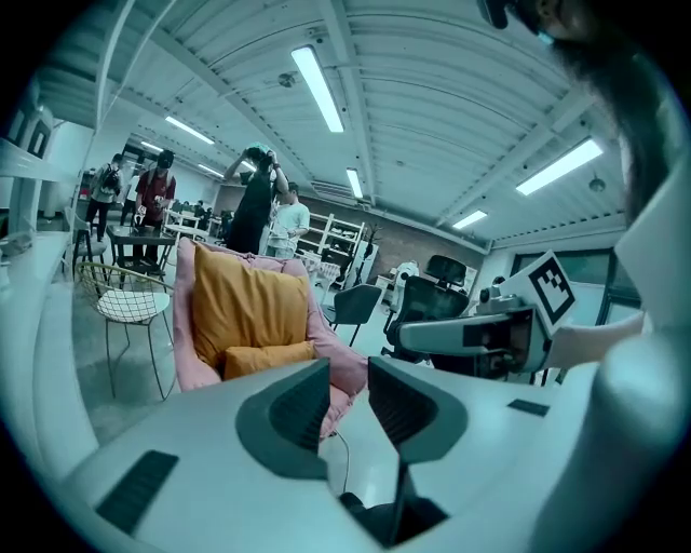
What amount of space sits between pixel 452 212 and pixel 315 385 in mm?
4068

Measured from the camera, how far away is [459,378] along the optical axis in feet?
0.18

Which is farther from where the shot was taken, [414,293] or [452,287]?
[414,293]

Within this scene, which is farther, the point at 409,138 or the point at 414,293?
the point at 409,138

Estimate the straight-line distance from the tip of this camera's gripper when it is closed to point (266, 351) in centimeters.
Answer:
49.9

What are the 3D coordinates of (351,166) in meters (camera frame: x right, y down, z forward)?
(0.122, -2.399, 3.108)

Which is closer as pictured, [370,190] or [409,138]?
[409,138]

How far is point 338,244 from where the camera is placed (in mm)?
4449

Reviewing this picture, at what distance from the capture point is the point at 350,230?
4.42m

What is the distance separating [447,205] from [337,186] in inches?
111.72

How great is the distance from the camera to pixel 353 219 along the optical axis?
464.5 centimetres

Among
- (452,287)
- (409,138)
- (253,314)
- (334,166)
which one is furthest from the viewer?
(334,166)

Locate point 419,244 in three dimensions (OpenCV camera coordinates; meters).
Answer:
(2.097, -0.951, 4.351)

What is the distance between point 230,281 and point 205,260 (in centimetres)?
10.0

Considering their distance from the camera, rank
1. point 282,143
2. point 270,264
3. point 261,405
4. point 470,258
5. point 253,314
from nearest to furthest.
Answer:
point 261,405 → point 253,314 → point 270,264 → point 282,143 → point 470,258

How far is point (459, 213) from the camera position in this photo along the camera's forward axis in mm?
3210

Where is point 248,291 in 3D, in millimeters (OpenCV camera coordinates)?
(-331, 45, 508)

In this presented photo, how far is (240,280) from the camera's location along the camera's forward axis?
49.0cm

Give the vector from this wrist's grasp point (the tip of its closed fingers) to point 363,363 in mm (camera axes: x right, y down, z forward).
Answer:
(61, 285, 487)

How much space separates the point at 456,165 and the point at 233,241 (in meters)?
3.10

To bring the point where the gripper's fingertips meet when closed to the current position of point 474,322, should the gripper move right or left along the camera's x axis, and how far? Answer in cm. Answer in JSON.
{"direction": "right", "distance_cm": 10.0}

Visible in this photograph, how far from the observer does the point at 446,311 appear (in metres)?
1.13

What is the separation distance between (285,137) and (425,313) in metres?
3.82

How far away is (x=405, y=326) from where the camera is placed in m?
0.14

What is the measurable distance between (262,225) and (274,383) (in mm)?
1654

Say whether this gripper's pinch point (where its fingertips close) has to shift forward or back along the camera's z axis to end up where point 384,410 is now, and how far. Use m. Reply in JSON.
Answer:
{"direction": "back", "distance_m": 0.033}

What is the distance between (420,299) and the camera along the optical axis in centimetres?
122.0
